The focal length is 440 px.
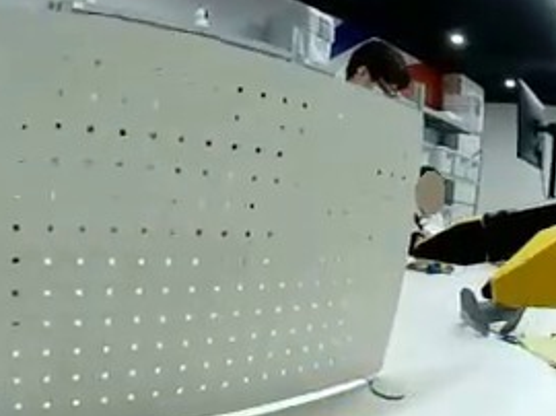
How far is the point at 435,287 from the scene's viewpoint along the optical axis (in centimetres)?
125.6

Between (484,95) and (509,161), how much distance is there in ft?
3.28

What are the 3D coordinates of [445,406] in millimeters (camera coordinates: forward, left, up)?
(515, -241, -254)

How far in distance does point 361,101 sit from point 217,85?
0.19m

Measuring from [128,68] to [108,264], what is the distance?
0.16 metres

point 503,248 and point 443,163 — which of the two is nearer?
point 503,248

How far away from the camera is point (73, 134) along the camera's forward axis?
292mm

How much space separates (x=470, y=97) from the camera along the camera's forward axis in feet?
15.76

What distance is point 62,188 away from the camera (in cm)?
29.2

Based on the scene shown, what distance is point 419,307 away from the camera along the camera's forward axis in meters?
0.99

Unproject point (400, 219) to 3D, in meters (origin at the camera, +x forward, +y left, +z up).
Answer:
(0.550, -0.160, -0.013)

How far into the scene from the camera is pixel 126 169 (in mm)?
322

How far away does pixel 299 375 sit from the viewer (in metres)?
0.48

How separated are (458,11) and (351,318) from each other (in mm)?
4133

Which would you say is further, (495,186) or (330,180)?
(495,186)

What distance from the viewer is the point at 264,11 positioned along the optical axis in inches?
132.49

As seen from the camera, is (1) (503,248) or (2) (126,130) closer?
(1) (503,248)

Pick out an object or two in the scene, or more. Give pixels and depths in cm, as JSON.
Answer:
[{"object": "upright pegboard", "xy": [73, 248], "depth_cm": 30.2}]
